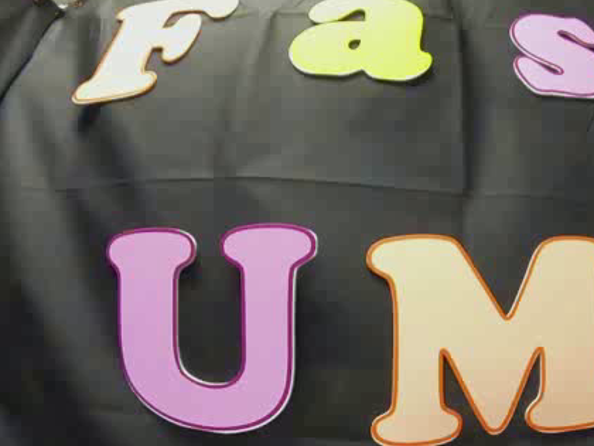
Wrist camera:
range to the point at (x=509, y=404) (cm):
46.0
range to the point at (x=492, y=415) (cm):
46.1
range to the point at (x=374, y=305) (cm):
52.9
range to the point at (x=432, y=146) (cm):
61.5
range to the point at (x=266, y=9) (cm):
79.9
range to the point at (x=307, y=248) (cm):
55.0
